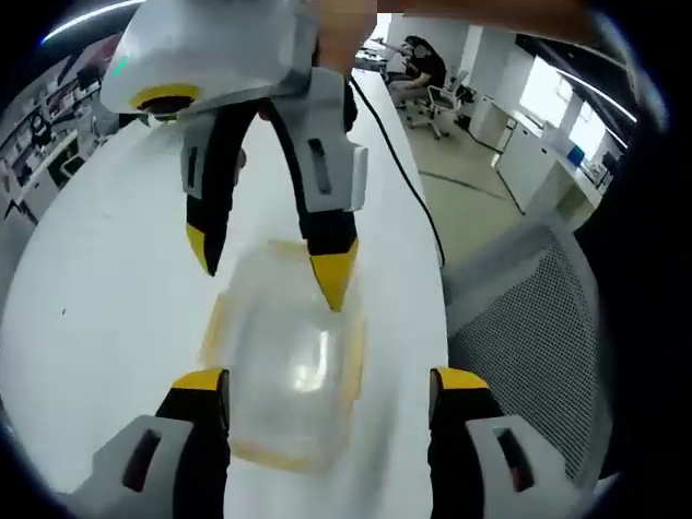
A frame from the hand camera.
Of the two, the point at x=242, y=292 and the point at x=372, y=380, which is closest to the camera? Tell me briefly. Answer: Looks like the point at x=372, y=380.
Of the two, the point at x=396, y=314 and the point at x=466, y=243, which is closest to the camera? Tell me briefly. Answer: Looks like the point at x=396, y=314.
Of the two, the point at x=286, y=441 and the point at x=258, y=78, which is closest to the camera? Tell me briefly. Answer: Looks like the point at x=258, y=78.
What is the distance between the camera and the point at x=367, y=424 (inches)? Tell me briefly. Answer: 7.2 inches from the camera.
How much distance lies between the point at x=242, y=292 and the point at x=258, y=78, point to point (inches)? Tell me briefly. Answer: The distance is about 9.0 inches.
